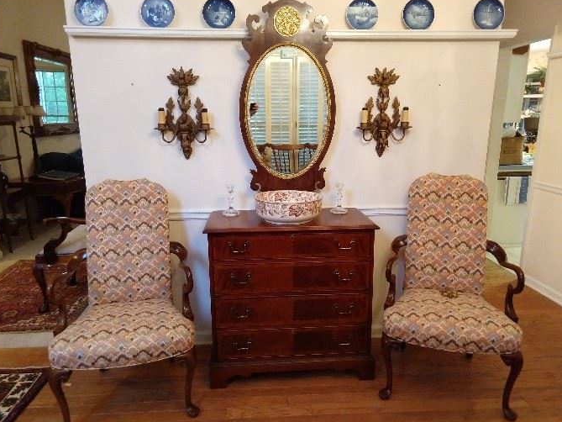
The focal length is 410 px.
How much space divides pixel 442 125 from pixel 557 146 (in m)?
1.45

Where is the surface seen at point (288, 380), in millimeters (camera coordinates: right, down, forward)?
(43, 963, 2315)

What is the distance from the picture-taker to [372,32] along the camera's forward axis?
230cm

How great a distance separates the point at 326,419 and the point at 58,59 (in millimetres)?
5693

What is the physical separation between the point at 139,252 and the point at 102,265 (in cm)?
21

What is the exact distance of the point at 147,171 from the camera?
8.04 ft

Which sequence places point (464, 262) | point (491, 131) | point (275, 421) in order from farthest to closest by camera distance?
1. point (491, 131)
2. point (464, 262)
3. point (275, 421)

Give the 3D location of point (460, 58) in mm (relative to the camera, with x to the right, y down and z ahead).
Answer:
(1063, -901, 2405)

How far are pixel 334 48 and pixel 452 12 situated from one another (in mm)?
711

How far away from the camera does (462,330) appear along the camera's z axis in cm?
192

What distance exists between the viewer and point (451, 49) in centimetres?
239

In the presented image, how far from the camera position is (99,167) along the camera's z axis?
7.95 ft

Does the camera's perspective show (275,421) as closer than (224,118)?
Yes

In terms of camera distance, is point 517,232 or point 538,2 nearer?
point 538,2

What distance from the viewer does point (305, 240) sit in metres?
2.16

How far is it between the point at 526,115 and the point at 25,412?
5.65 meters

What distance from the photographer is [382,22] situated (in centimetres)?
236

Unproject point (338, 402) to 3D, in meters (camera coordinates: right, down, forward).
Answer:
(0.30, 1.00, 2.13)

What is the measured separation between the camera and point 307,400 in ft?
7.04

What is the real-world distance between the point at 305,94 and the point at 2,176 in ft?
11.7

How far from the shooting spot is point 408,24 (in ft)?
7.69

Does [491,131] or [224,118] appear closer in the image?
[224,118]

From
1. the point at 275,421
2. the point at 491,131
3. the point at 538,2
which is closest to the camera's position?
the point at 275,421
